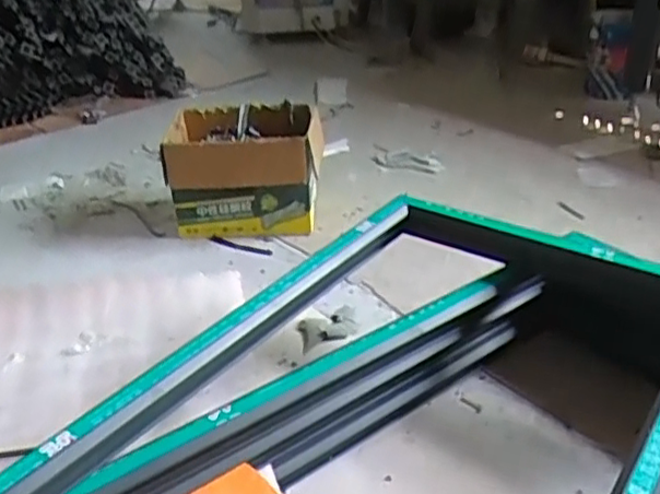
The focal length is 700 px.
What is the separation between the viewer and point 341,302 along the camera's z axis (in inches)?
56.35

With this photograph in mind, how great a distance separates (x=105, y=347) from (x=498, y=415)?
705 millimetres

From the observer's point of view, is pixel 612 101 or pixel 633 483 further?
pixel 612 101

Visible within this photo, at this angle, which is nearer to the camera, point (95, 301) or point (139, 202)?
point (95, 301)

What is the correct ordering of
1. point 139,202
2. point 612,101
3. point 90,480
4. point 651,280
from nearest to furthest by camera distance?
1. point 90,480
2. point 651,280
3. point 139,202
4. point 612,101

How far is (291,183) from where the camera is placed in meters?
1.557

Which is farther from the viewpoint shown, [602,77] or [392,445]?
[602,77]

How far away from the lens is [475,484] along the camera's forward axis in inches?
39.21

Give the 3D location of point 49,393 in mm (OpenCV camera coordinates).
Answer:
(-468, 245, 1163)

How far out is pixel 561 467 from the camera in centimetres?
101.1

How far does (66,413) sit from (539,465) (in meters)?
0.742

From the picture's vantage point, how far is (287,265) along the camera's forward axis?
1572 mm

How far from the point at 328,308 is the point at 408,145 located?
0.859 m

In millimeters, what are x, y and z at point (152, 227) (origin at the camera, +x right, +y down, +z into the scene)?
(-438, -47, 1716)

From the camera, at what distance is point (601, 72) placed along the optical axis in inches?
81.38

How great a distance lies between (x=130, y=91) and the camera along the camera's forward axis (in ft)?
8.358

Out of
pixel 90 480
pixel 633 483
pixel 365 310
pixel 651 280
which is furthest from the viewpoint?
pixel 365 310

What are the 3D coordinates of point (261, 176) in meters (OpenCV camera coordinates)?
(-0.153, -0.157, 1.555)

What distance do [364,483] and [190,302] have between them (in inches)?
21.92

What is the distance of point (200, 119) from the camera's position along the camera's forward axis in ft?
5.628

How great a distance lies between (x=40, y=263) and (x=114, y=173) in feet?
1.745

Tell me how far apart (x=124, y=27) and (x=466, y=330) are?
1.870 meters

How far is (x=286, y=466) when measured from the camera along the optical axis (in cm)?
95.6
